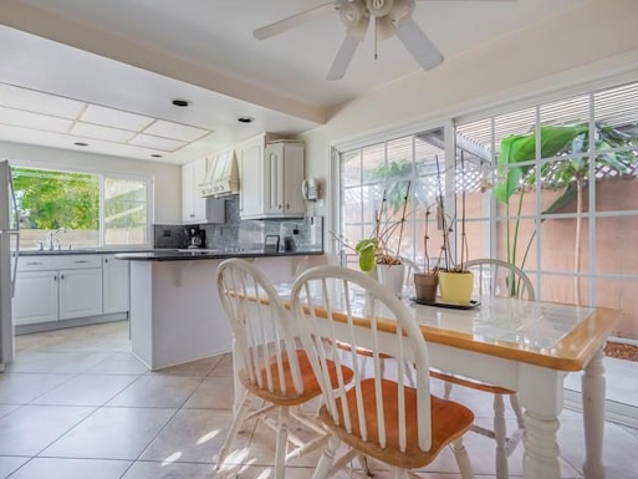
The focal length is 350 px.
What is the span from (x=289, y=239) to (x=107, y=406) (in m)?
2.40

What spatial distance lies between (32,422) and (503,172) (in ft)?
10.6

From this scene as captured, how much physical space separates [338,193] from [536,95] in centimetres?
178

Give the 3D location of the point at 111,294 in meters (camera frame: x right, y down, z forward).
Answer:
(-2.57, 0.68, 4.08)

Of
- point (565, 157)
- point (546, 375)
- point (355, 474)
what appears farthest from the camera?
point (565, 157)

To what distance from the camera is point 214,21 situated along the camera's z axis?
2129 mm

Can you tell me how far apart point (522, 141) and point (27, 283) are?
15.5ft

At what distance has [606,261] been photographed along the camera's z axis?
2117 mm

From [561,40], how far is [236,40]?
2.01 m

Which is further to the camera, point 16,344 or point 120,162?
point 120,162

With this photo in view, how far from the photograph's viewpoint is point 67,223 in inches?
171

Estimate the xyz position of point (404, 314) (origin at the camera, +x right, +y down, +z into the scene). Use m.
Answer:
(0.21, 0.18, 0.86)

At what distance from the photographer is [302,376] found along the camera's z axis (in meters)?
1.39

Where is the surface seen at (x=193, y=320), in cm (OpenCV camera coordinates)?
(-105, 67, 279)

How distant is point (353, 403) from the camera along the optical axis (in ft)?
3.78

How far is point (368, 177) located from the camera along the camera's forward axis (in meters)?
3.36

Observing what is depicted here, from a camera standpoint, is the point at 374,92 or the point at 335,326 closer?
the point at 335,326

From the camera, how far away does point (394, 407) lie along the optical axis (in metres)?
1.13

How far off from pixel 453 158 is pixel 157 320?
2572 millimetres

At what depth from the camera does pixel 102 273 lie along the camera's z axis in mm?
4039

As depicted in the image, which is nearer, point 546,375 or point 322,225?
point 546,375

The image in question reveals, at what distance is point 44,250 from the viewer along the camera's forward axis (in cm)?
366

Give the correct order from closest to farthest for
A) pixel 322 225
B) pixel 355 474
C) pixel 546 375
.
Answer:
pixel 546 375 → pixel 355 474 → pixel 322 225
